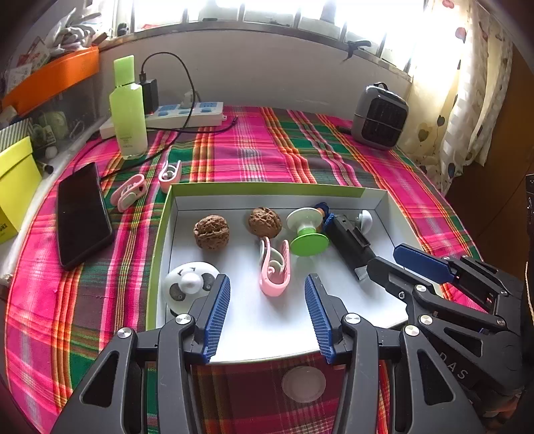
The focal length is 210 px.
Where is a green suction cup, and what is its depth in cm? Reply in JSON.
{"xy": [308, 243], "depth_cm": 16.5}
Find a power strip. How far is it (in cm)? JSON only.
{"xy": [206, 113], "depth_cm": 30.8}
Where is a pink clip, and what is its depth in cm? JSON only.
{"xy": [134, 189], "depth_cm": 18.7}
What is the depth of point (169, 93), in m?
0.40
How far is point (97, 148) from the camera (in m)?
0.26
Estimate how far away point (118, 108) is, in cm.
18.0
